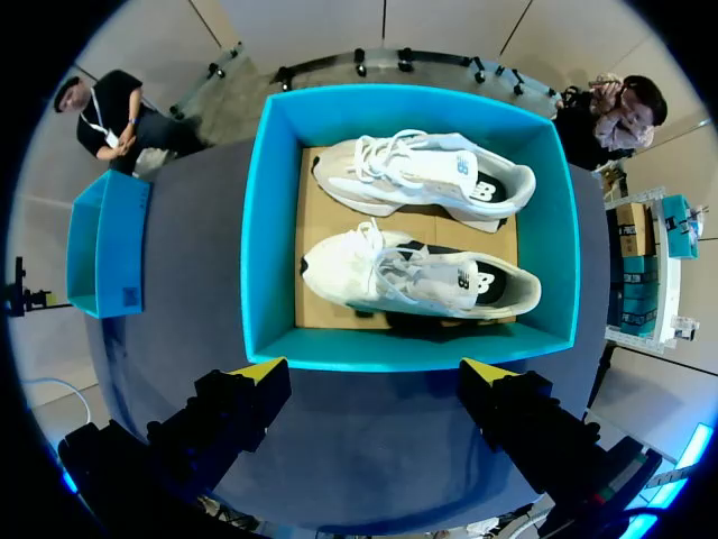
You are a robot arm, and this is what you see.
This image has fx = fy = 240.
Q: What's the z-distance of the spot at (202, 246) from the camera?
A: 34.0 centimetres.
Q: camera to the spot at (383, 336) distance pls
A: 29.8 centimetres.
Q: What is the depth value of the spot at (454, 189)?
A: 22.1 centimetres.
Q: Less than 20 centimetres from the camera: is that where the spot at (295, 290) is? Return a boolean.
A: False
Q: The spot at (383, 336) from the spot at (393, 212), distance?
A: 17.5 centimetres.
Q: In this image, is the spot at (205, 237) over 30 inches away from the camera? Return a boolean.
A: False
